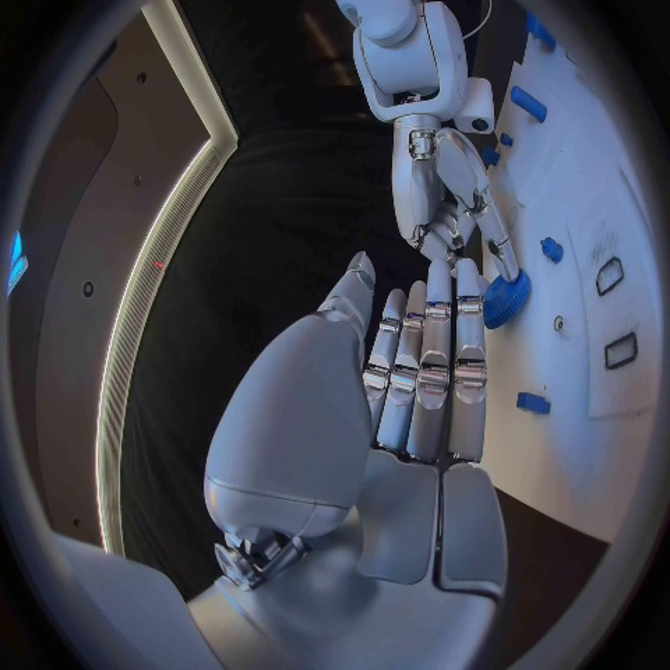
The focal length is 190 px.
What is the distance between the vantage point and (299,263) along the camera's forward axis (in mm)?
715

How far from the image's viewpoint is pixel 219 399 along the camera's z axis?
667 millimetres

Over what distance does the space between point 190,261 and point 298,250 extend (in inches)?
25.08

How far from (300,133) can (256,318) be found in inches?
36.13

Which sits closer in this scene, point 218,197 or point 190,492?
point 190,492

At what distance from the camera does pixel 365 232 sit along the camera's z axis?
0.701 m

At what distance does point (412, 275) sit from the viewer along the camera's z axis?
0.651m

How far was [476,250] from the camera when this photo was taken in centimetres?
29.3

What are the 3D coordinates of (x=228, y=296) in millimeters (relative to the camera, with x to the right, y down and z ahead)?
(-481, -139, 734)

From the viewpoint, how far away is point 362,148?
0.771m

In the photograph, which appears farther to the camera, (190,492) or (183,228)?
(183,228)

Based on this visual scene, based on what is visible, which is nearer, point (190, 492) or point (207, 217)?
point (190, 492)

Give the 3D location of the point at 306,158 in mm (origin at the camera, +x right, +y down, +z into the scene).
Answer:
(-171, -736, 810)

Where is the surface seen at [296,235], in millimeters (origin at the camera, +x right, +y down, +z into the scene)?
(-178, -338, 739)

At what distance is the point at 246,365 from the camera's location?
0.674 metres

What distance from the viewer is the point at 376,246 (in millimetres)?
687

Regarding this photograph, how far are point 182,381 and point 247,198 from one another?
0.791 metres

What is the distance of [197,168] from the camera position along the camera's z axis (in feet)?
2.585

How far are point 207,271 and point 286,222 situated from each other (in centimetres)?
43.9

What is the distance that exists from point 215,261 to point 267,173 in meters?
0.462

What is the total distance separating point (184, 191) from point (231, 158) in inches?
14.19
